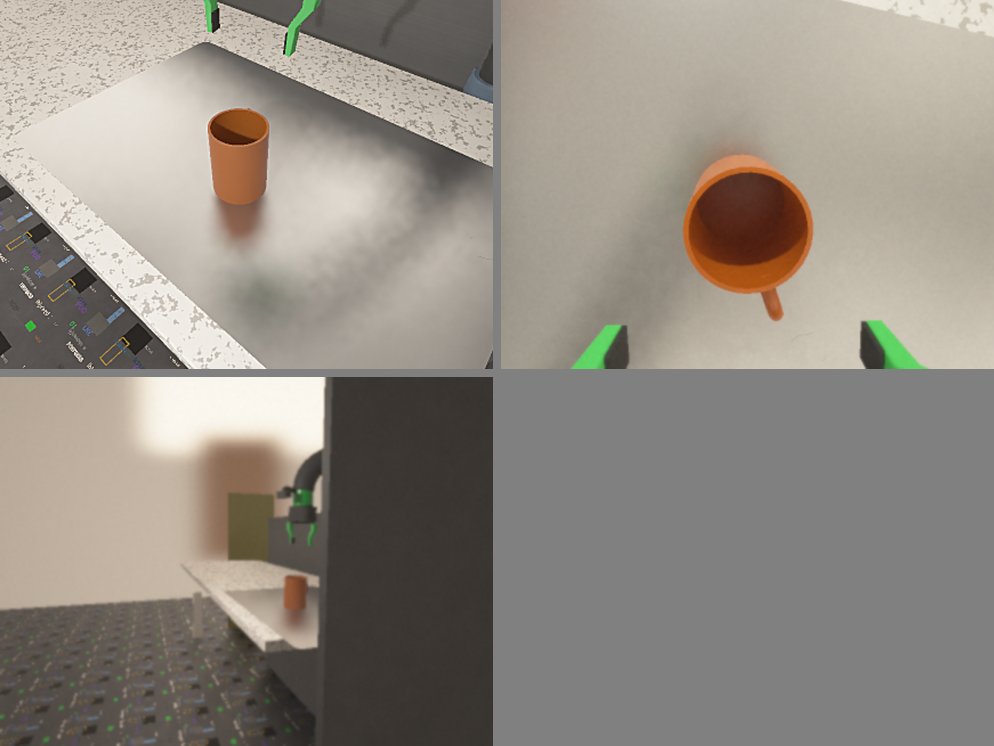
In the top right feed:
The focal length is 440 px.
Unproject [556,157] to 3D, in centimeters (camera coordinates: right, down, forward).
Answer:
(-14.2, -2.0, 33.0)

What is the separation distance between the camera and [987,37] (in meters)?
0.338

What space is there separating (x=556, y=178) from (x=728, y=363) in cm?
20.1

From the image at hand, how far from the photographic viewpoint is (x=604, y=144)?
0.331 metres

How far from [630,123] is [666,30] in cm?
7.1

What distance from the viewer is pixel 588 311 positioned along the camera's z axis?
0.347 m

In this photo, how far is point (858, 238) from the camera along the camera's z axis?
353mm

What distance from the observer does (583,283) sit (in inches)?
13.55

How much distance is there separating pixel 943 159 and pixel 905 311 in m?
0.127

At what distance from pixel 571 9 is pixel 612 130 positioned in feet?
0.288

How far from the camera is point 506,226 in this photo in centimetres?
33.5

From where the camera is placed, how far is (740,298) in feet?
1.160

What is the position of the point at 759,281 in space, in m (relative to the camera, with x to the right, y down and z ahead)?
(0.007, 0.057, 0.258)

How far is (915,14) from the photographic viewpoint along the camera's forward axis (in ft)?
1.093

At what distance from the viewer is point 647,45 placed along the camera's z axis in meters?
0.324

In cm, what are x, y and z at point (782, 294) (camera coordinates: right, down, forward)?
(2.8, 8.9, 35.5)

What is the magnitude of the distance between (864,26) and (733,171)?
17.0 centimetres
